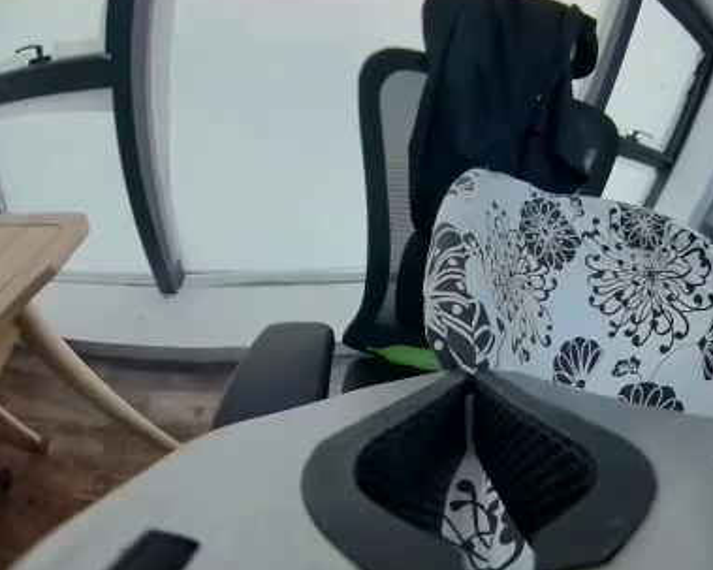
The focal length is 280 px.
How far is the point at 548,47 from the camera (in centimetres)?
30.2

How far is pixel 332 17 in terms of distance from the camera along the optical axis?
63.5cm

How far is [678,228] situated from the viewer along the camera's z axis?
0.466ft

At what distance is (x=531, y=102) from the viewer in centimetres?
34.1

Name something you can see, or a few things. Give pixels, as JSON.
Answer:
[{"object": "cushion", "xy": [601, 294]}]

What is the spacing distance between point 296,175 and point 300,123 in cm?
18.4

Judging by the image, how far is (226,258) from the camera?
47.34 inches

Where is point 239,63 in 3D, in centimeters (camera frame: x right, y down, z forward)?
(-39.8, -62.6, 72.0)

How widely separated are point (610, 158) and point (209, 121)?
1.123 metres

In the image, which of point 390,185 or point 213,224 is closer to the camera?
point 390,185

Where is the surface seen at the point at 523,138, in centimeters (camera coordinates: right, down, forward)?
(26.1, -23.8, 36.4)

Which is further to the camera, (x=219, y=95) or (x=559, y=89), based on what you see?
(x=219, y=95)

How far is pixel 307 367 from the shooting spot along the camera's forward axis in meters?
0.270

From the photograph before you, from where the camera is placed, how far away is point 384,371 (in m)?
0.567

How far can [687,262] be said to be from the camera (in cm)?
13.4

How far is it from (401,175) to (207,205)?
87.7cm

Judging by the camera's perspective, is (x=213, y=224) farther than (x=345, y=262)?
No

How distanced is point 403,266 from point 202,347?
835 millimetres
